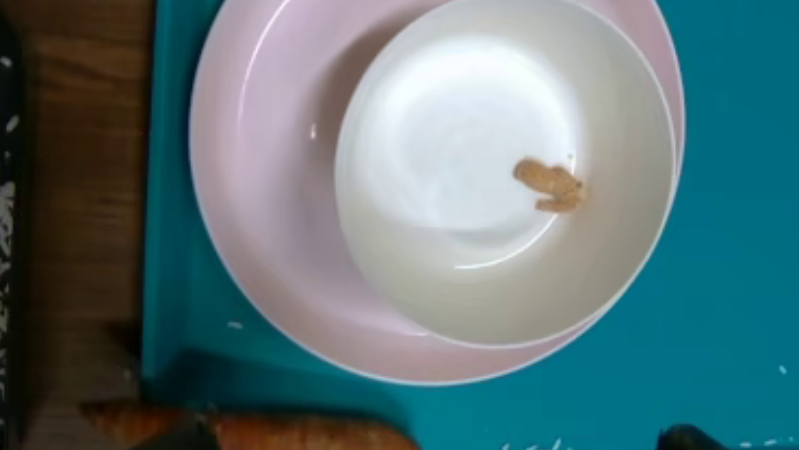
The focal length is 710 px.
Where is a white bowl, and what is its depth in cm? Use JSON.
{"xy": [512, 81], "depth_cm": 27.1}
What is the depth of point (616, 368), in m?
0.314
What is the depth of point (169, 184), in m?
0.243
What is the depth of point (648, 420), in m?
0.323
